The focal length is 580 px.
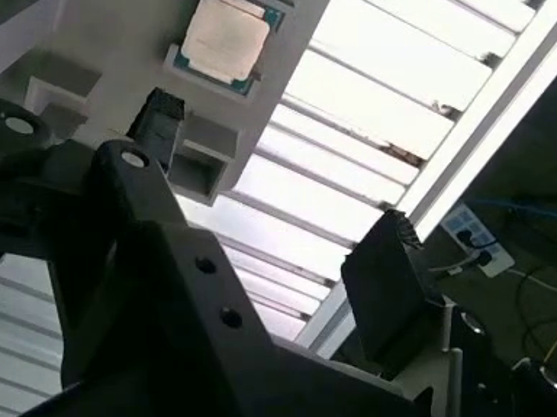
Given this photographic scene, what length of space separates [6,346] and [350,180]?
334 mm

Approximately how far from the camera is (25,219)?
0.321ft

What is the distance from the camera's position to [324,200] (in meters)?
0.41

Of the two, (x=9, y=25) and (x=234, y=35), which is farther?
(x=234, y=35)

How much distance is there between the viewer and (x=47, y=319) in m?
0.47

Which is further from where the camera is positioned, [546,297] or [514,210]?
[546,297]

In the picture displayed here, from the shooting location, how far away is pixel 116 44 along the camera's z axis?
34.3 centimetres

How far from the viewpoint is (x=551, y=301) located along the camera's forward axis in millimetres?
1549

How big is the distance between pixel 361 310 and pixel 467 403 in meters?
0.05

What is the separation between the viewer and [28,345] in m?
0.49

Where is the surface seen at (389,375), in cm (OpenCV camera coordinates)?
(2.4, 3.7, 12.8)

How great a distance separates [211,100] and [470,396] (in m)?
0.29

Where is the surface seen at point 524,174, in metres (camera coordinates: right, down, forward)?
(0.551, -0.077, 1.325)

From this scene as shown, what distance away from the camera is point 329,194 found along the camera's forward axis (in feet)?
1.35

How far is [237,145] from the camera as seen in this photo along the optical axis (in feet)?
1.25

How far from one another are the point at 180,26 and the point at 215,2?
0.106ft

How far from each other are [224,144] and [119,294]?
26.7cm

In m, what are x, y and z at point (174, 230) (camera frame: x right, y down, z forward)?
(-0.016, 0.004, 0.090)

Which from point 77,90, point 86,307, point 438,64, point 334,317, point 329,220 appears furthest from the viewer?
point 334,317

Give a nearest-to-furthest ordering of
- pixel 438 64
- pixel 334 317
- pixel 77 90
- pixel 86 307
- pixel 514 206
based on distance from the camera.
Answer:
1. pixel 86 307
2. pixel 77 90
3. pixel 438 64
4. pixel 334 317
5. pixel 514 206

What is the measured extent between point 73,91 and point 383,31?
187 millimetres

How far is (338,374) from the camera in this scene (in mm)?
93

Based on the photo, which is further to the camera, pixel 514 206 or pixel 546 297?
pixel 546 297
